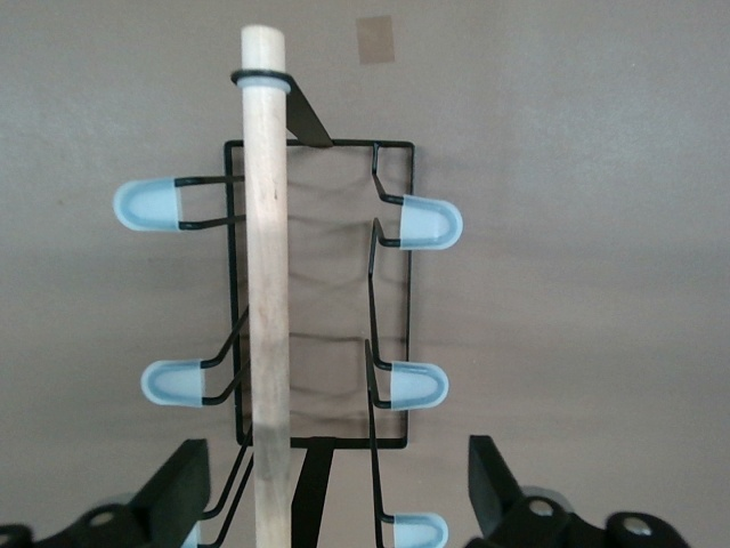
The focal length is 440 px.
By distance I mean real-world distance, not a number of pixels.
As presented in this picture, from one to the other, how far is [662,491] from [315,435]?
0.282 metres

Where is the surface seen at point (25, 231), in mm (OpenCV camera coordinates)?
(-252, -35, 322)

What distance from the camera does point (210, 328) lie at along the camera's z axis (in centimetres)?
33.3

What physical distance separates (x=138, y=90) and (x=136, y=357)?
0.640 feet

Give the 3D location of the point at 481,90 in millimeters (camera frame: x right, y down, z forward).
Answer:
(78, -129, 302)

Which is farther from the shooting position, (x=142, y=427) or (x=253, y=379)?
(x=142, y=427)

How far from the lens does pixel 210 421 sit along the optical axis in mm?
347

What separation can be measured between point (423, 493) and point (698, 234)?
0.285 m

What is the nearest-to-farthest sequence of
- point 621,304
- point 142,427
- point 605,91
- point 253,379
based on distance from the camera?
point 253,379 < point 605,91 < point 621,304 < point 142,427

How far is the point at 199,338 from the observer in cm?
33.5

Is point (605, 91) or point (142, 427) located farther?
point (142, 427)

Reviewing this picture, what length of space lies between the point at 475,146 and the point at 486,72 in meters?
0.050

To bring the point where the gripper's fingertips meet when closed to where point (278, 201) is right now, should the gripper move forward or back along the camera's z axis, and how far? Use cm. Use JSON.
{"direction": "back", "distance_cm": 2.2}

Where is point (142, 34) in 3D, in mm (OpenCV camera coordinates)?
(-154, -166, 298)

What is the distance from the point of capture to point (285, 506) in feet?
0.529

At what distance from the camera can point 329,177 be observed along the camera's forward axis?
1.028 feet

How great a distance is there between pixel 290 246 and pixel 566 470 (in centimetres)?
28.0

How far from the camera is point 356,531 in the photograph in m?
0.362

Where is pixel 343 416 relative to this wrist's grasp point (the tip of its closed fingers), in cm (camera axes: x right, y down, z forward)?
(-0.9, 4.5, 18.0)

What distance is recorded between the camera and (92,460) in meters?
0.353

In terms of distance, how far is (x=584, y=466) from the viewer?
0.349 meters

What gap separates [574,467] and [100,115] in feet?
1.452

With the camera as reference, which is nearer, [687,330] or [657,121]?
[657,121]

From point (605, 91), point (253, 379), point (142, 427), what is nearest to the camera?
point (253, 379)

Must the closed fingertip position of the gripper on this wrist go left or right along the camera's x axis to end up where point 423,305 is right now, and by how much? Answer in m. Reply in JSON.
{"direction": "right", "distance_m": 0.051}

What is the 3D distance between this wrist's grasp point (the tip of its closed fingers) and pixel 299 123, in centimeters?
13.9

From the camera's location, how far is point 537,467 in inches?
13.78
